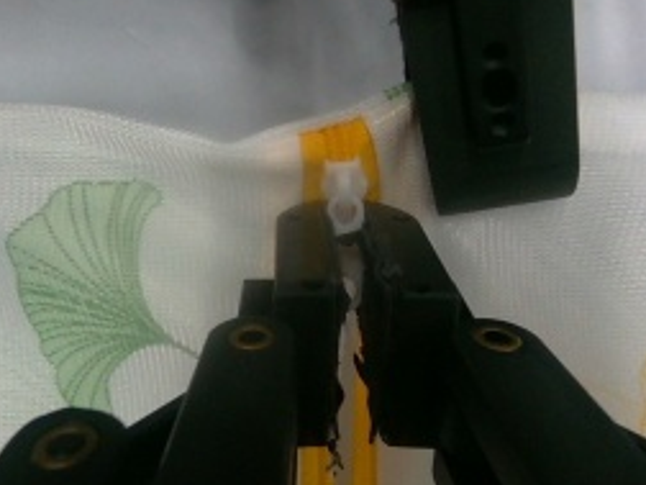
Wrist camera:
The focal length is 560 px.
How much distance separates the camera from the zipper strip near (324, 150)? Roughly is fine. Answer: about 11 cm
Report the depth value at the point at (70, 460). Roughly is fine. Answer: about 6 cm
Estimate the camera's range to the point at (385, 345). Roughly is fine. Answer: about 8 cm
